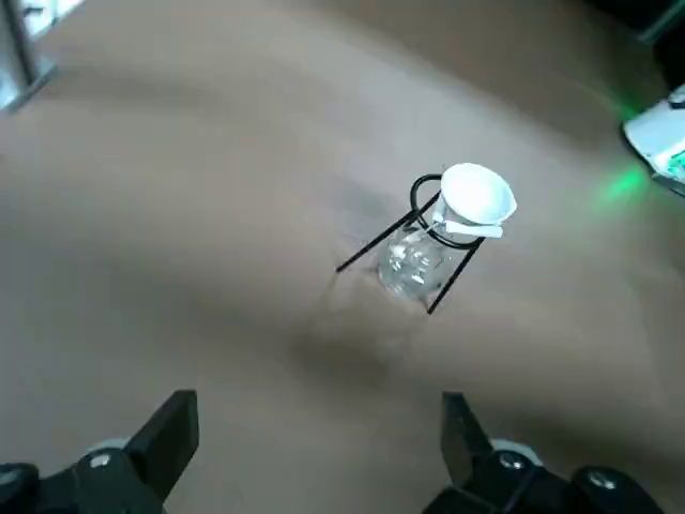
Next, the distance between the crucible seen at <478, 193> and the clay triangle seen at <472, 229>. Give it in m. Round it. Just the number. 0.03
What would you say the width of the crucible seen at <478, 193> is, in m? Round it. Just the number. 0.07
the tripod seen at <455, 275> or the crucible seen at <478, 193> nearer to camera crucible
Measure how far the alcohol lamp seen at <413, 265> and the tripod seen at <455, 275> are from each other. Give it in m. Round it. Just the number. 0.05
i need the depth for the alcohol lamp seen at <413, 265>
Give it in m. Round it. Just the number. 0.46
